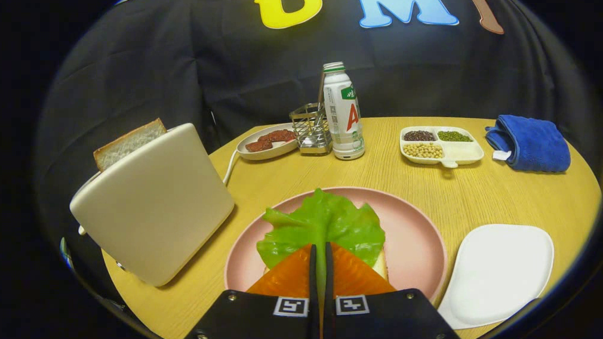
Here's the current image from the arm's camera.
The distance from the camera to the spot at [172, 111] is 81.4 cm.
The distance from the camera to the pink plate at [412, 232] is 16.6 cm.
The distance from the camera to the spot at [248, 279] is 16.5 cm.
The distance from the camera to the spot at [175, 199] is 21.0 cm.
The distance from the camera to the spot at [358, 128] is 34.5 cm.
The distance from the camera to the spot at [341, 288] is 8.3 cm.
